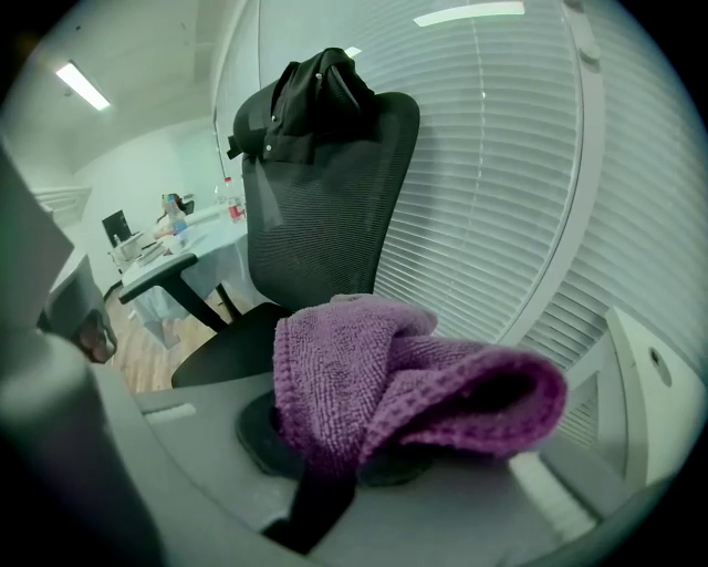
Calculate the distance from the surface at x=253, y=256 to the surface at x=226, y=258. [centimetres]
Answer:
12.8
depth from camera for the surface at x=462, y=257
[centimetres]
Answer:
30.6
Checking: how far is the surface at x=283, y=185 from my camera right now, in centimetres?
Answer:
37.3
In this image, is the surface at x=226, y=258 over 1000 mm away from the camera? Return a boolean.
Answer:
False
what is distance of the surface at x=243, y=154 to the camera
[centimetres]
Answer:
40.7
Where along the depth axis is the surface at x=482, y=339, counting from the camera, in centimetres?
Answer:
32.4
